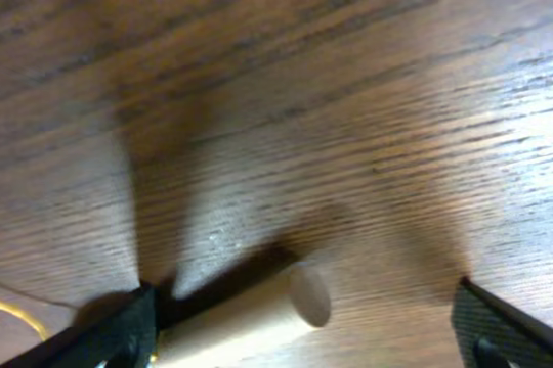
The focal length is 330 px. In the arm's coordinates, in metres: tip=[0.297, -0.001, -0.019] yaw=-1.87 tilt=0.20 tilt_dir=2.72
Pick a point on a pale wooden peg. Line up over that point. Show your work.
Pale wooden peg: at (248, 316)
Going straight down, the gripper lands at: (305, 302)
Gap right in the picture: about -0.013 m
Gap up in the picture: about 0.015 m (measured parallel to the ground, though from here the point appears below the landing spot)
Picture right, in the arm's axes = (cos(yaw), sin(yaw)) = (cos(-1.87), sin(-1.87)) = (-0.295, -0.956)
Picture up, in the arm's axes = (-sin(yaw), cos(yaw)) = (0.956, -0.295)
Move = gap right * picture right + gap up * picture up = -0.013 * (-0.295, -0.956) + 0.015 * (0.956, -0.295) = (0.018, 0.008) m
Target = tip + move = (0.297, -0.001) + (0.018, 0.008) = (0.315, 0.007) m
Distance to move = sqrt(0.018^2 + 0.008^2) = 0.01970 m
Lined up before moving (within 0.02 m)? 0.01970 < 0.02, so yes
